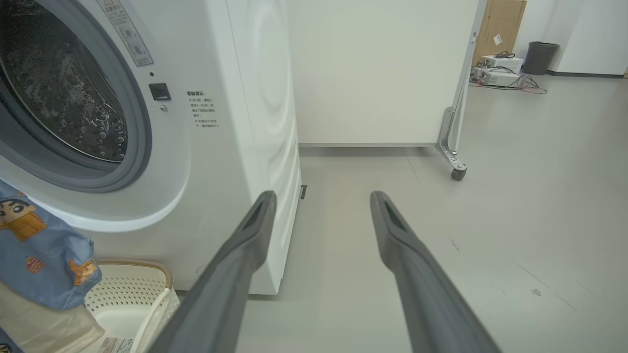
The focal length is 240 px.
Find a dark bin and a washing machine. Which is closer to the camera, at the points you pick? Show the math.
Dark bin: at (541, 50), depth ≈ 266.8 cm
Washing machine: at (149, 140), depth ≈ 33.1 cm
Depths: 33.1 < 266.8
Closer to the camera: washing machine
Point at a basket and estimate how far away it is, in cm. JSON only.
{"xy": [131, 302], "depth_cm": 52.6}
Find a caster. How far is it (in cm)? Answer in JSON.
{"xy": [457, 173], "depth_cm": 86.9}
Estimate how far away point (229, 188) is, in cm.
34.6
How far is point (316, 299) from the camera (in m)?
0.54
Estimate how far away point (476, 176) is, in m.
0.90
